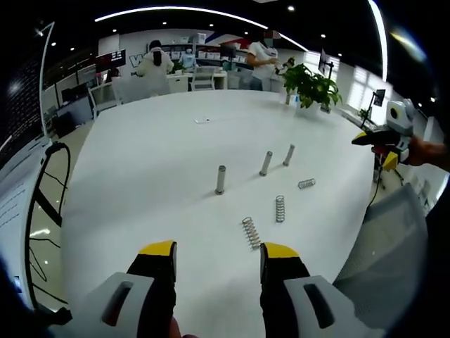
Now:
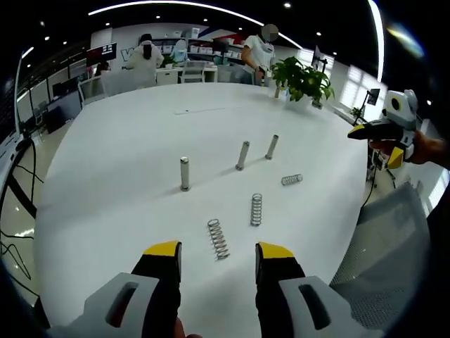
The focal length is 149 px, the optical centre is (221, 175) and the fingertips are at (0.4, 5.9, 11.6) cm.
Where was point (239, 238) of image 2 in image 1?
[267, 232]
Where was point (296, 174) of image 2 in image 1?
[310, 179]
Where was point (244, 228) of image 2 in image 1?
[270, 224]
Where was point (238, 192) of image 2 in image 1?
[262, 195]
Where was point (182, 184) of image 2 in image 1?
[217, 189]
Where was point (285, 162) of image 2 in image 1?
[299, 168]
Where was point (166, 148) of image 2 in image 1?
[193, 156]
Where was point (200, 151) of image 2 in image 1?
[226, 159]
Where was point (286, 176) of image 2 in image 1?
[302, 180]
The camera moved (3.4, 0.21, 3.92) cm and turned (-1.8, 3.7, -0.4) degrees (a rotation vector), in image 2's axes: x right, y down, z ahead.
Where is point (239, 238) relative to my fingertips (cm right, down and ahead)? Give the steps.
In image 1: (267, 232)
Lens distortion: too large to triangulate
Estimated depth ≈ 18.1 cm
Right of the camera ≈ 2.3 cm
Down from the camera ≈ 8.2 cm
From the fingertips = (right, down, depth) - fingertips = (2.3, 8.2, 18.1) - (0.4, 5.9, 11.6) = (1.9, 2.3, 6.5) cm
Would the fingertips close on that exact spot? no
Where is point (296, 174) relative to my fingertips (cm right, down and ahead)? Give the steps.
In image 1: (310, 179)
Lens distortion: too large to triangulate
Estimated depth ≈ 27.7 cm
Right of the camera ≈ 15.2 cm
Down from the camera ≈ -0.1 cm
From the fingertips = (right, down, depth) - fingertips = (15.2, -0.1, 27.7) - (0.4, 5.9, 11.6) = (14.8, -6.0, 16.1) cm
Would the fingertips close on that exact spot? no
